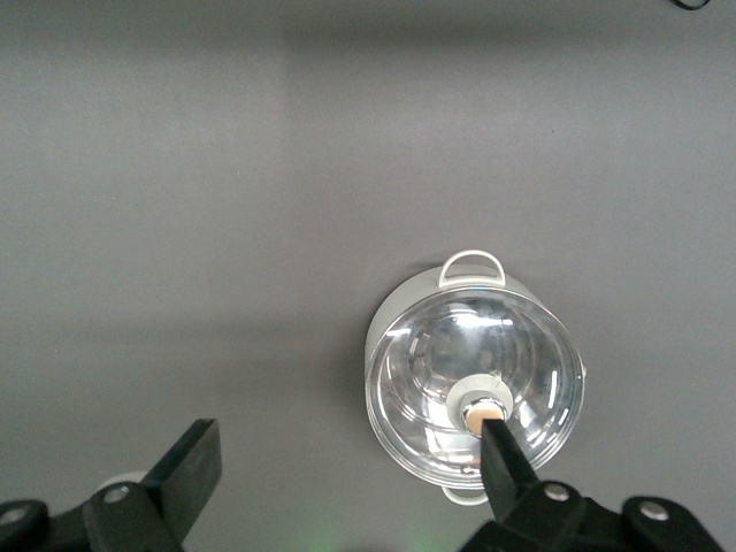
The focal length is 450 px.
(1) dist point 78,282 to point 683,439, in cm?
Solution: 88.7 cm
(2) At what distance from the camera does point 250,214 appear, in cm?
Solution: 58.5 cm
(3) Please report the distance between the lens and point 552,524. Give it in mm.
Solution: 94 mm
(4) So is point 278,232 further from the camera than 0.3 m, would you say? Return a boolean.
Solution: true
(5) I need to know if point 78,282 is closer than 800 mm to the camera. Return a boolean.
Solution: true
